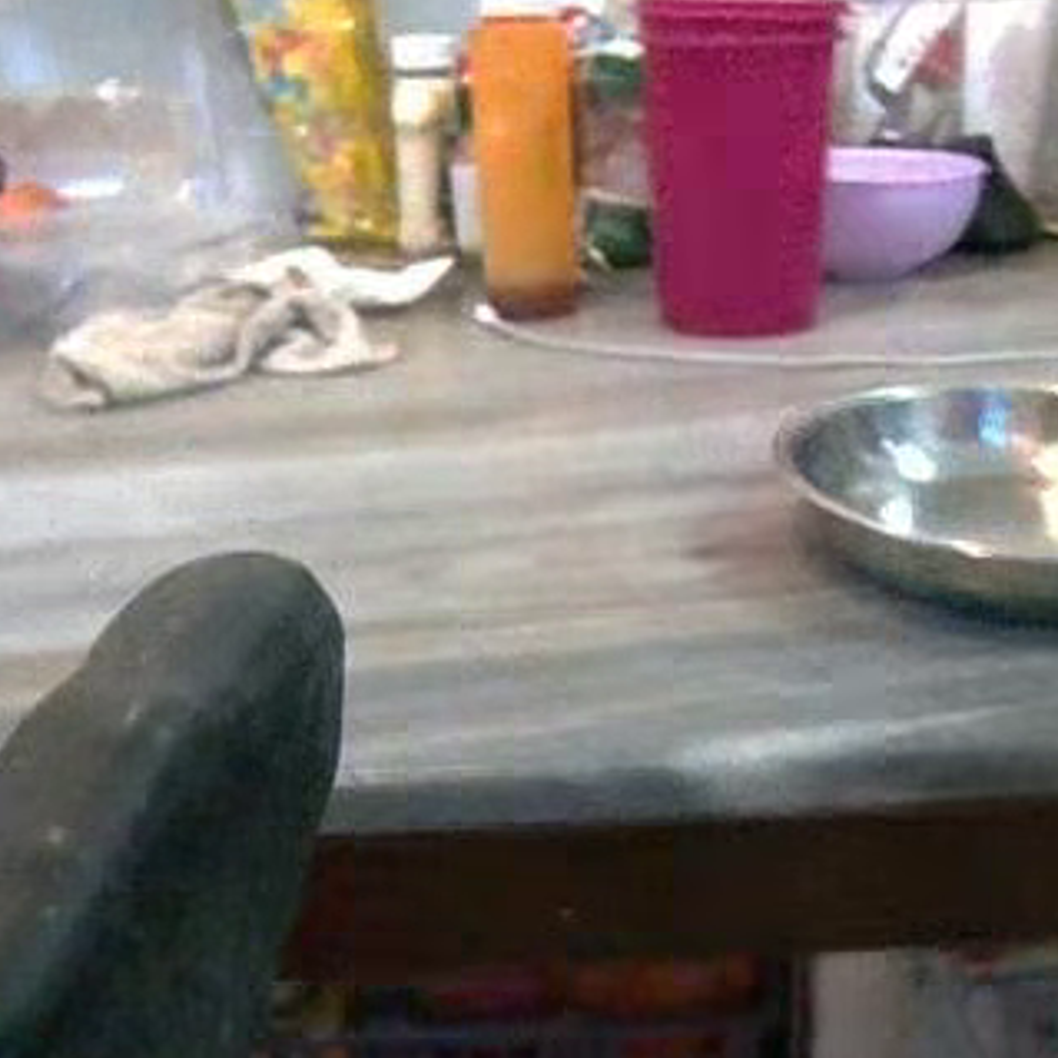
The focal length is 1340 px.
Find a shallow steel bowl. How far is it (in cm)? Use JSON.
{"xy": [1036, 482], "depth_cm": 44.4}
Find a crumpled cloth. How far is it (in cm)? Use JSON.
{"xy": [227, 323], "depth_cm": 62.0}
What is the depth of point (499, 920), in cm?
32.7
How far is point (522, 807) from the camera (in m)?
0.314
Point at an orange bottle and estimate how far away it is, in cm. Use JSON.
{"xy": [525, 160], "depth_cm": 67.3}
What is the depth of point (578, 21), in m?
0.783
